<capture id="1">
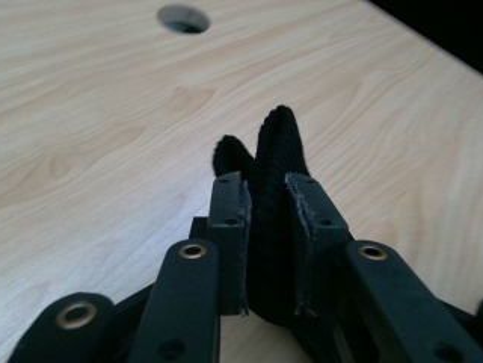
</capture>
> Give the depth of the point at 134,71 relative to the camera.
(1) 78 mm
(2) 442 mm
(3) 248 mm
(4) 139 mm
3
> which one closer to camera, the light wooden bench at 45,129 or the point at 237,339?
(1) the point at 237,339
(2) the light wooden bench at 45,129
1
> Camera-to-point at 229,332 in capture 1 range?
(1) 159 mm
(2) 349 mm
1
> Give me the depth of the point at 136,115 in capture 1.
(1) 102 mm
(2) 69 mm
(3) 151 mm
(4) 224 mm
4
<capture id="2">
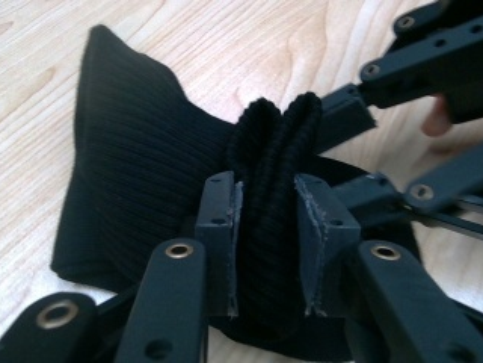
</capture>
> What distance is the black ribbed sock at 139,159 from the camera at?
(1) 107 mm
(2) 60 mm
1
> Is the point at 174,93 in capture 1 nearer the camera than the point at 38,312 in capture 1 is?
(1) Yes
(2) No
2
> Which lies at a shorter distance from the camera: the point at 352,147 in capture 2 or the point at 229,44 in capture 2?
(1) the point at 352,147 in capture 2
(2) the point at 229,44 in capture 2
1
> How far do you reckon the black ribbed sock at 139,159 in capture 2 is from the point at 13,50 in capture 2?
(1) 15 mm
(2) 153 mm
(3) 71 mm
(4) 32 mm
2
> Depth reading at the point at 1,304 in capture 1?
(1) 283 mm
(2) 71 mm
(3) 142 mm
3
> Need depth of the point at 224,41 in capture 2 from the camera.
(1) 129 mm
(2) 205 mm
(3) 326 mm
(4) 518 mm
2
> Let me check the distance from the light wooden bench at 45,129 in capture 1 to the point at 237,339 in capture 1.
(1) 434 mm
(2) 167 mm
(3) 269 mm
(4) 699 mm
2
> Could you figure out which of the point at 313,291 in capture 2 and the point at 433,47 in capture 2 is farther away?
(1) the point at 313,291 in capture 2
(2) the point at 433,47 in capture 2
2
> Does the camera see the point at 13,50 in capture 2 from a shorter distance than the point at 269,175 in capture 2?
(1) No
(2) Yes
1
